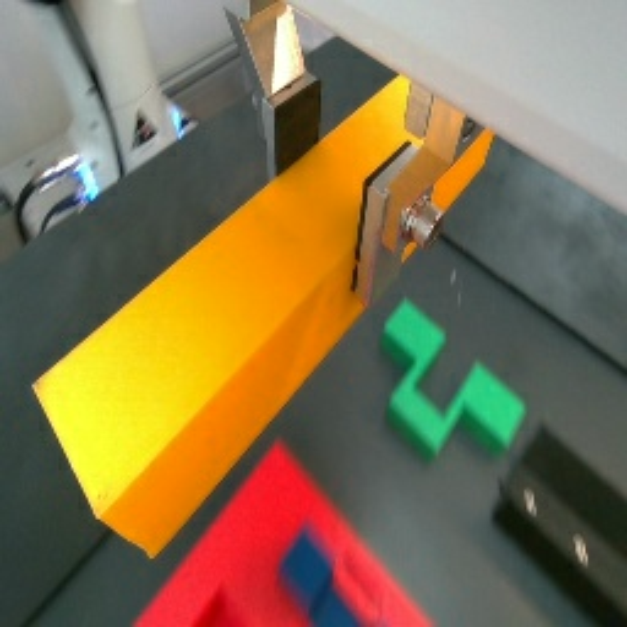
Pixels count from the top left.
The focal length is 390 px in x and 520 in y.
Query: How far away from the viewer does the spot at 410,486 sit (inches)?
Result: Somewhere near 15.8 in.
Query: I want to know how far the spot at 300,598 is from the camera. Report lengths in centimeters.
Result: Approximately 26.6 cm.
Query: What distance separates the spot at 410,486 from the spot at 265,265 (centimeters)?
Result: I'd say 33.2 cm.
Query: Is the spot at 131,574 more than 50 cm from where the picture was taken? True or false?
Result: false
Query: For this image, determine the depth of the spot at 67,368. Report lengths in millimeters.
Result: That's 111 mm.
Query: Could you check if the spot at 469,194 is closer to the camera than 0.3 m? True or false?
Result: false
